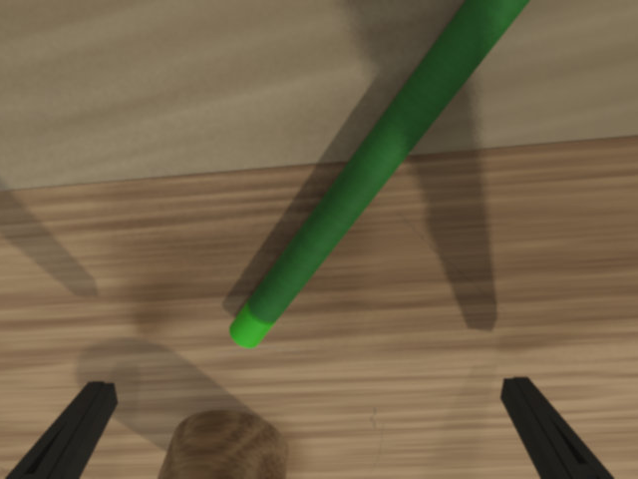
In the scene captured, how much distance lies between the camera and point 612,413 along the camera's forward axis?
0.141 metres

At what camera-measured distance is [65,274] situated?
5.01 inches

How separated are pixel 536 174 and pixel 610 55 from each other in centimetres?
2.5

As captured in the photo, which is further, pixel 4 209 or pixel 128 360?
pixel 128 360

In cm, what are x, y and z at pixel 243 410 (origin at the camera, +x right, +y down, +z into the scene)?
(-2.2, 5.1, 15.1)

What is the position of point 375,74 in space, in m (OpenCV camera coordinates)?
(0.011, -0.031, 0.096)

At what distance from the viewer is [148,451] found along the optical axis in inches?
6.50

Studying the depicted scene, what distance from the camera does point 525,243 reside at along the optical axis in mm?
113

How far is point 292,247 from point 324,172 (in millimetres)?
18

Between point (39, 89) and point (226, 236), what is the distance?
0.156 feet

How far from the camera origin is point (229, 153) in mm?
107

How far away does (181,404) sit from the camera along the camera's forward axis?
0.496 feet

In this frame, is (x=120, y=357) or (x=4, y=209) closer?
(x=4, y=209)

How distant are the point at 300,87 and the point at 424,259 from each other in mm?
48

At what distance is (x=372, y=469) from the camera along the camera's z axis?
16.2 centimetres

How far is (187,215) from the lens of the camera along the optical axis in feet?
0.378
